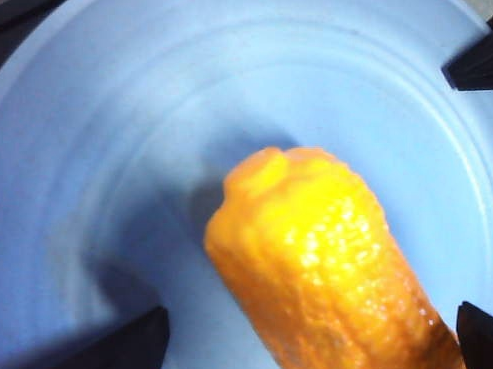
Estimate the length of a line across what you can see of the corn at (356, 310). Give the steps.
True size ≈ 4.5 cm
Edge pixels: (274, 357), (415, 277)
Size in the image = √((415 - 274)² + (357 - 277)²) = 162 px
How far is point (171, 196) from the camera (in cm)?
15.3
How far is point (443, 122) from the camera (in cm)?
19.3
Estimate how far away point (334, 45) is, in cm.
16.6
